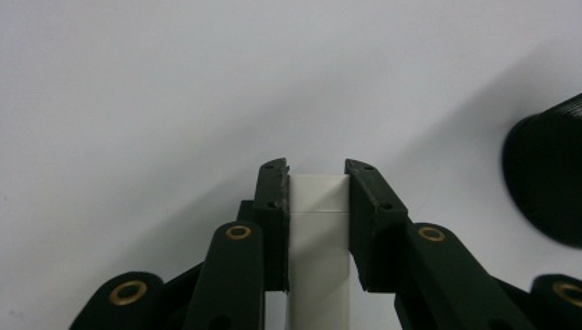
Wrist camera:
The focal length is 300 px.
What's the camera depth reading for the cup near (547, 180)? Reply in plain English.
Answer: 0.161 meters, roughly.
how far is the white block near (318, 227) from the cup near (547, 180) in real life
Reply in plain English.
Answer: approx 0.145 meters
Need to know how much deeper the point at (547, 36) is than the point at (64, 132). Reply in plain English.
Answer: Close to 0.056 meters.
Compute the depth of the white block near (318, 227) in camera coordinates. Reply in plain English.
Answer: Roughly 0.097 meters.
